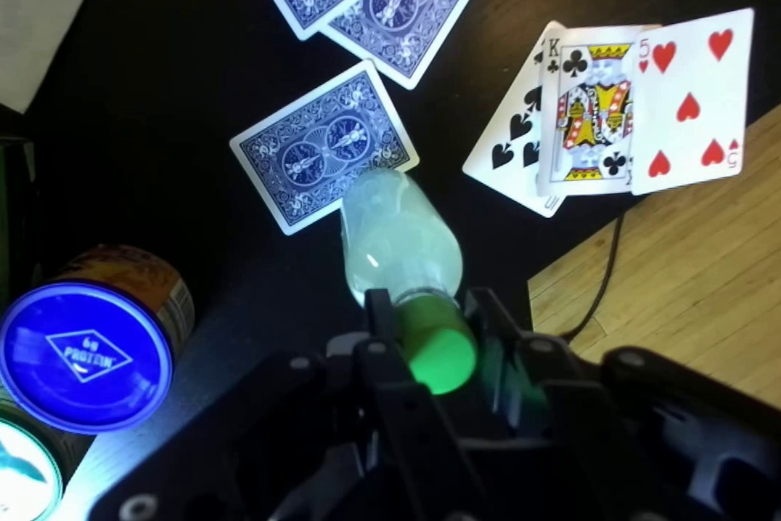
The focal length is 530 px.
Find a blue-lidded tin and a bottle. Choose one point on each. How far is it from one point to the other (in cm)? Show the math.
Blue-lidded tin: pixel (94, 330), depth ≈ 26.4 cm
Bottle: pixel (404, 260), depth ≈ 19.3 cm
Offset across the image ≈ 14.9 cm
Depth offset = 26.4 - 19.3 = 7.1 cm
Straight-line distance = √(offset across the image² + depth offset²) = √(14.9² + 7.1²) = 16.5 cm
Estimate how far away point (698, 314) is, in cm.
119.9
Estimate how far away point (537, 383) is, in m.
0.11
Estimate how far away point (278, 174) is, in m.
0.30
